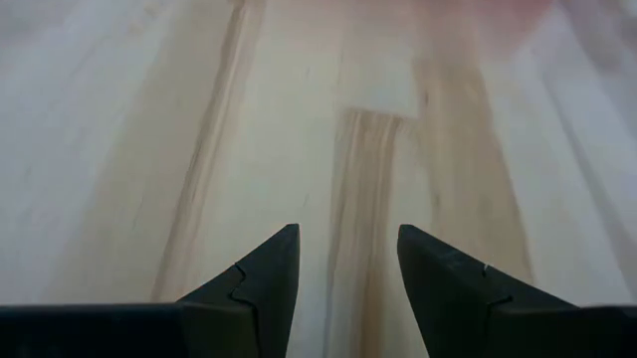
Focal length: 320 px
Does the gap between the lens and pixel [165, 18] exceed 39 cm?
No

Does the gap between the lens and pixel [557, 199] exceed 8 cm?
Yes

Does the gap between the lens and pixel [338, 64] exceed 13 cm?
Yes

Does the gap between the lens and pixel [551, 282] exceed 19 cm?
No

Does the gap between the lens and pixel [275, 312] exceed 10 cm?
No

Does the gap between the lens and pixel [180, 216] exceed 5 cm?
Yes

